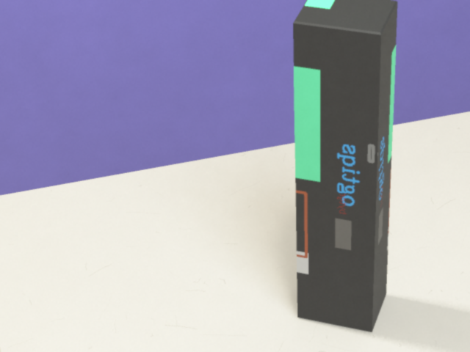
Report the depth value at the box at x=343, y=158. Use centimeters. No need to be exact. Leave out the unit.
65
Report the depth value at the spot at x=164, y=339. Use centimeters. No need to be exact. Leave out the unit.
72
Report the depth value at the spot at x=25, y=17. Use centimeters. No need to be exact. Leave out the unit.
109
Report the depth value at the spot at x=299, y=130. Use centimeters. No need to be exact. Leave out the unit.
65
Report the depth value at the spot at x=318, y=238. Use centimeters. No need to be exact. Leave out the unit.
69
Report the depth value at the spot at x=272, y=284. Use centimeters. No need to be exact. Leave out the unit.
75
